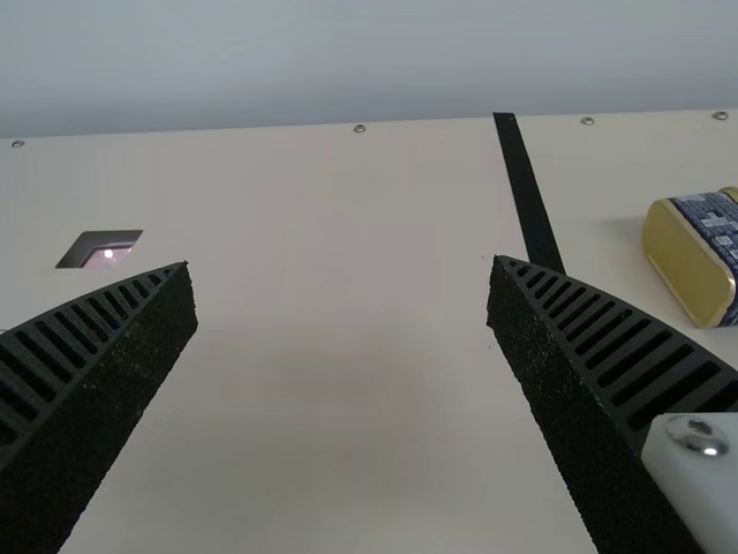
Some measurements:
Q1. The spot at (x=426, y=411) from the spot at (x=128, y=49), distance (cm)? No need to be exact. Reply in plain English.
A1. That's roughly 55 cm.

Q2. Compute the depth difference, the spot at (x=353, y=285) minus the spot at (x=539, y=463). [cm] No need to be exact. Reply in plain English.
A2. 10 cm farther.

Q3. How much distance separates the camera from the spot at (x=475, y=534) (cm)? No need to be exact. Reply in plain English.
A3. 23 cm or so.

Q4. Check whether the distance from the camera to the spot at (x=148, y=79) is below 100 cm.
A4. yes

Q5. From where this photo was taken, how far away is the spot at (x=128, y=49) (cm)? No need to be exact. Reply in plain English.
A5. The spot at (x=128, y=49) sits about 54 cm away.

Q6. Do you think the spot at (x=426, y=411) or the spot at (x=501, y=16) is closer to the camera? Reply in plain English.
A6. The spot at (x=426, y=411) is the nearer one.

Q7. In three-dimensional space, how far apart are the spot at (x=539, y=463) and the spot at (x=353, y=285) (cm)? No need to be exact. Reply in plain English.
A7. I get 18 cm.

